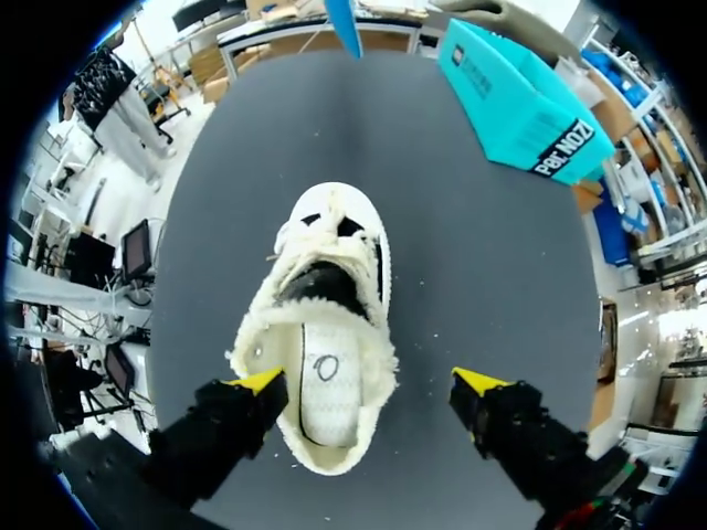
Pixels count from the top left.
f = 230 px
The shoe @ (328, 331) appears at a camera distance of 20.8 cm.
The distance from the camera to pixel (366, 103) is 28.9 cm.
Seen from the camera, of pixel (525, 149) and pixel (461, 136) the further one is pixel (461, 136).
